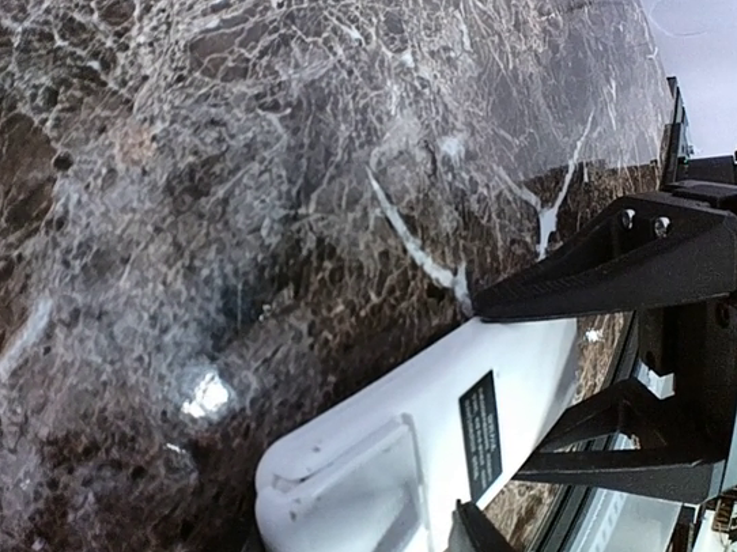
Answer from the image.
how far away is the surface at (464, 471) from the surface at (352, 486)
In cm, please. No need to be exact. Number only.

4

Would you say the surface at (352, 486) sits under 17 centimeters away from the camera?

yes

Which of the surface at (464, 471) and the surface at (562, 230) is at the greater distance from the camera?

surface at (562, 230)

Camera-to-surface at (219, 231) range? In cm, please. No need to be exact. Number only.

9

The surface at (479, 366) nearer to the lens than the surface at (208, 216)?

no

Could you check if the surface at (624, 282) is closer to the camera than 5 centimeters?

no

